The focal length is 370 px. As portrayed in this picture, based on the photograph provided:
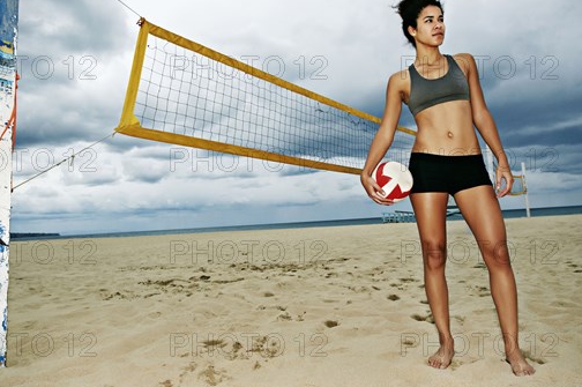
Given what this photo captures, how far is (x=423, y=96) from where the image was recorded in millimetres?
2302

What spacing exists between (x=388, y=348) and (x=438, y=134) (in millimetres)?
1436

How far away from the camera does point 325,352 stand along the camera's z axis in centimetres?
251

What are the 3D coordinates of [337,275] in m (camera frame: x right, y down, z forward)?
(0.64, 1.12, 5.10)

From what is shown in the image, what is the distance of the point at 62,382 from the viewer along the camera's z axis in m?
2.15

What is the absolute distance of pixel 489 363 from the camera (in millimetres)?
2238

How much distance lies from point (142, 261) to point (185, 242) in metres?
5.53

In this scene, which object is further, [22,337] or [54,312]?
[54,312]

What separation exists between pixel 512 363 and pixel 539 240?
22.4 ft

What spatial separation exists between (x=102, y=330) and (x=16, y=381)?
2.69ft

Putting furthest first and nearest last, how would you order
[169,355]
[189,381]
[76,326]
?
[76,326] → [169,355] → [189,381]

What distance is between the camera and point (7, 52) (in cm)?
247

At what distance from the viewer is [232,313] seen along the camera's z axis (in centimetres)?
343

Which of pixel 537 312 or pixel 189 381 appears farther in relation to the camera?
pixel 537 312

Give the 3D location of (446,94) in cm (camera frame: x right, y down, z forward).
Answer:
(94, -60, 227)

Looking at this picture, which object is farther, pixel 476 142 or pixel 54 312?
pixel 54 312

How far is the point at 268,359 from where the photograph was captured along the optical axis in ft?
7.89

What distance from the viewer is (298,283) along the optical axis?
15.3ft

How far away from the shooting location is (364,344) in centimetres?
259

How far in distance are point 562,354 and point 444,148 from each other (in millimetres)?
1488

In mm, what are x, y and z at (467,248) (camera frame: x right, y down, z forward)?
(3466, 1092, 7402)

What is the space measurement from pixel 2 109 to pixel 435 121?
9.24 ft

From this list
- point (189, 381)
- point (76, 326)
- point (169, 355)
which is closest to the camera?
point (189, 381)
